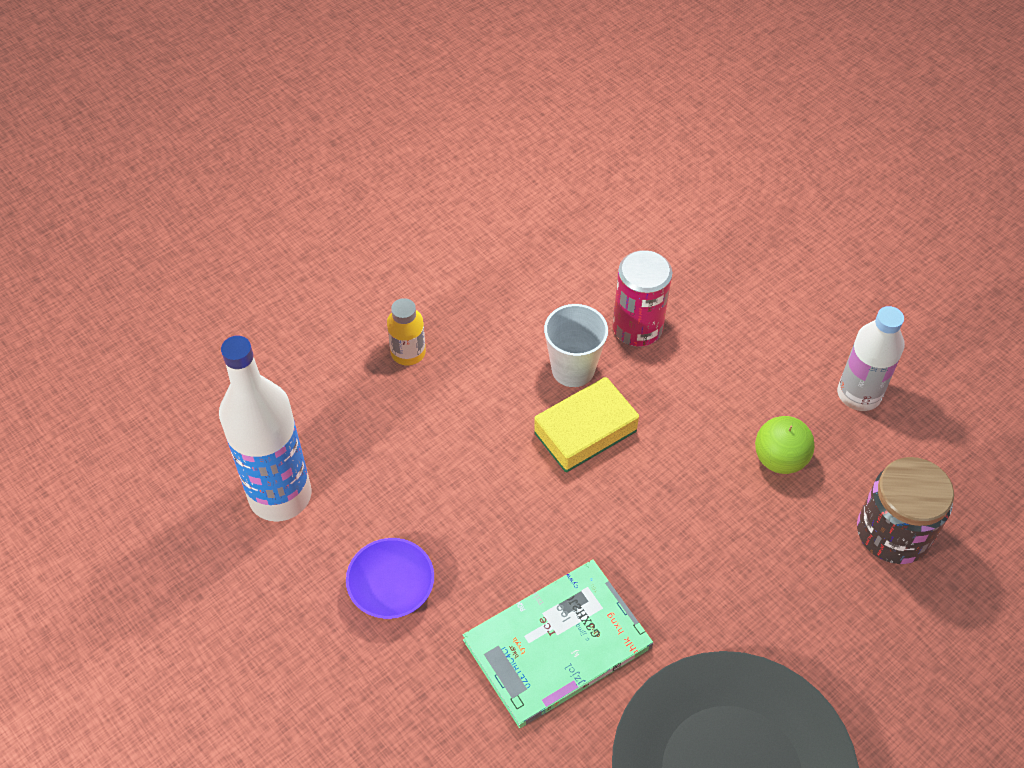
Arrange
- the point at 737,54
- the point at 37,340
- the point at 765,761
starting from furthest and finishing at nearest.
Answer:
the point at 737,54 → the point at 37,340 → the point at 765,761

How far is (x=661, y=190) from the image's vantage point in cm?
182.4

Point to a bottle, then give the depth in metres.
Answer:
[262, 437], 1.378 metres

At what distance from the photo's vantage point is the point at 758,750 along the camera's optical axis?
4.515 feet

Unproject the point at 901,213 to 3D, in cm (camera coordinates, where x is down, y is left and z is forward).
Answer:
(-23.7, -54.2, 180.2)

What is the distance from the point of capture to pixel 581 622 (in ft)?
4.74

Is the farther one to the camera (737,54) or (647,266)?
(737,54)

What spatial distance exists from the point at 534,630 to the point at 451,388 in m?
0.35

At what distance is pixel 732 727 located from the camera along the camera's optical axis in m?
1.39

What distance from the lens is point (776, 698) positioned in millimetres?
1400

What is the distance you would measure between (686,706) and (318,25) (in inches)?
47.19

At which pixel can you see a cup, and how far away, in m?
(575,337), 1.643 m

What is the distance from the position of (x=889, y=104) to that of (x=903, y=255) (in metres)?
0.29

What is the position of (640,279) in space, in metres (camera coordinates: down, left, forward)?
(-0.127, -0.157, 1.580)

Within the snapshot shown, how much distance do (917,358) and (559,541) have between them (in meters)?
0.53

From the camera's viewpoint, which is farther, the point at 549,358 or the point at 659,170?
the point at 659,170

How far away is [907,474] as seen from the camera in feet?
4.74

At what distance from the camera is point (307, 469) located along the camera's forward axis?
5.154ft

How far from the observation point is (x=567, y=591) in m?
1.47
